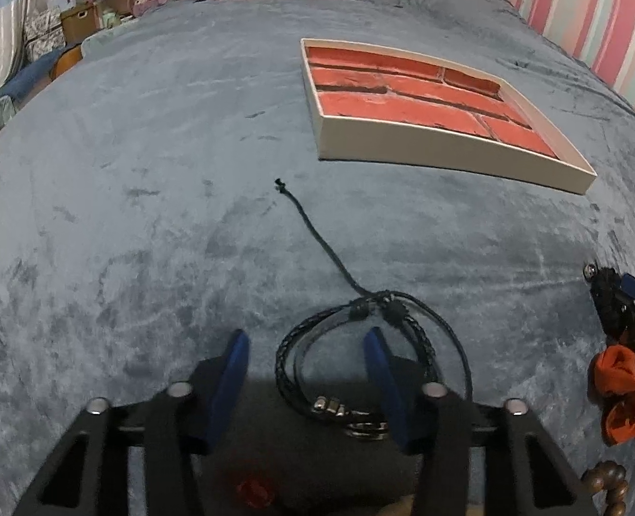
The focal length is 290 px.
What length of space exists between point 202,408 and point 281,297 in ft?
0.237

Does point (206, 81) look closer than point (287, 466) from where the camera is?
No

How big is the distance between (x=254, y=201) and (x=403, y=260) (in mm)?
92

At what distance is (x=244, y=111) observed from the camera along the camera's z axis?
9.28 inches

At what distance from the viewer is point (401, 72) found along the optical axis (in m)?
0.342

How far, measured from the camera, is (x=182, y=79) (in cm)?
28.8

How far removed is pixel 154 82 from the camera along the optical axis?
286 millimetres

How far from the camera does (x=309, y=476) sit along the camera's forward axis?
0.091m

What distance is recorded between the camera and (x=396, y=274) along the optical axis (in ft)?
0.486

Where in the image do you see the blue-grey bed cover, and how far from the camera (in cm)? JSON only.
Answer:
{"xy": [115, 231], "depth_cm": 14.9}

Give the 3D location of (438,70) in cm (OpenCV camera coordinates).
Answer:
(18.3, -27.7, 34.2)

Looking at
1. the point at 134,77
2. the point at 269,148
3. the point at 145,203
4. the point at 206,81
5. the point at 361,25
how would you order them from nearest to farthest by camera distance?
the point at 145,203 < the point at 269,148 < the point at 206,81 < the point at 134,77 < the point at 361,25

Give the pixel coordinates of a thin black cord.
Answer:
(319,236)

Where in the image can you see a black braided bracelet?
[355, 354]

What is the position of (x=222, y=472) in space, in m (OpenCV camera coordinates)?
(-0.036, 0.085, 0.088)

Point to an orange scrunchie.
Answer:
[628,388]

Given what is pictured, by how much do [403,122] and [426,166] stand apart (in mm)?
67

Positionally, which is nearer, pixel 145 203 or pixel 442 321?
pixel 442 321

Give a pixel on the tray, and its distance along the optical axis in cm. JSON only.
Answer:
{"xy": [424, 145], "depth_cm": 19.1}

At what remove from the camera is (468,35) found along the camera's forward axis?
0.690m

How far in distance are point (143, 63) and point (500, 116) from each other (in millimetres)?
557

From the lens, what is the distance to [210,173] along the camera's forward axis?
0.183 metres
